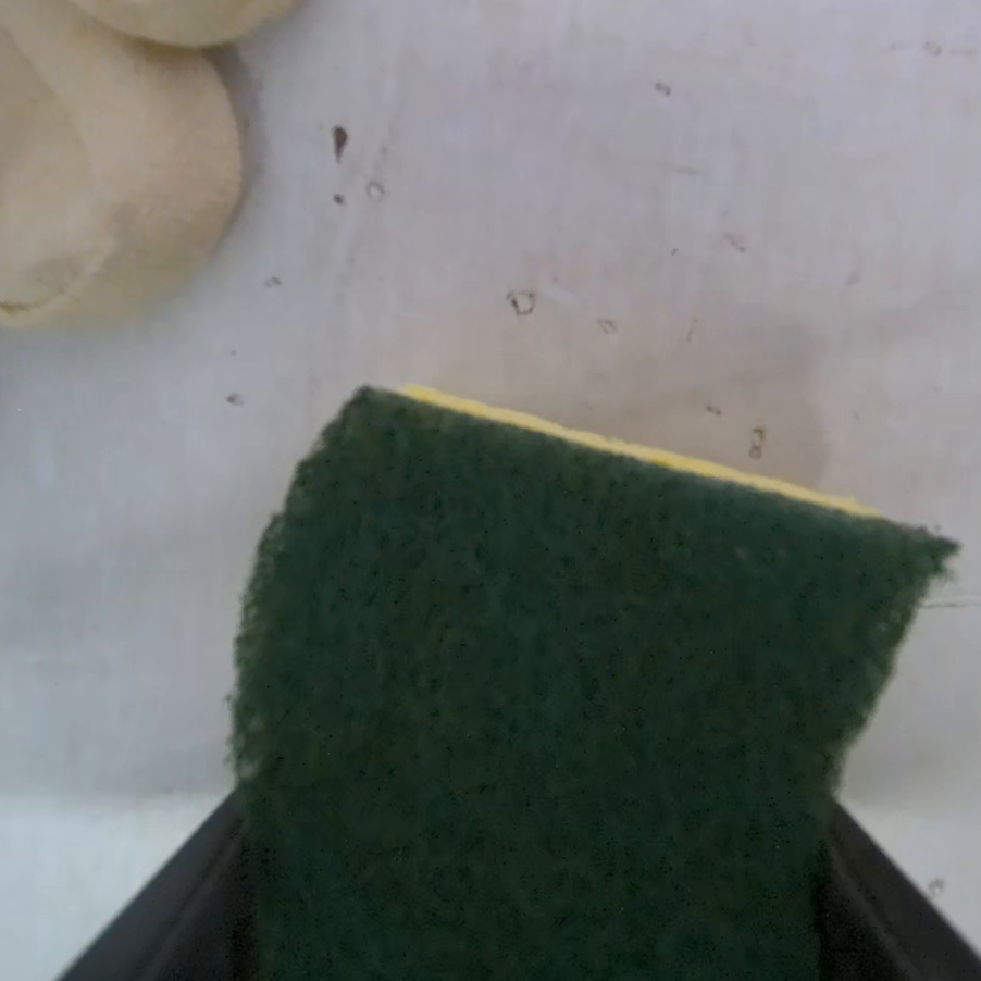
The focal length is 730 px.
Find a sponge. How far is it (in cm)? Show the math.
Location: (564, 649)
Endpoints: (235, 703), (821, 855)
Apparent size = sqrt((821 - 235)^2 + (855 - 703)^2) = 605 px
Real size: about 6.2 cm
Depth = focal length * real size / apparent size = 730 * 6.2 / 605 = 7.5 cm
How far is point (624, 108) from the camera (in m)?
0.097
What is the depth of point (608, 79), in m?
0.096
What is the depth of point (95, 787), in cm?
10.3
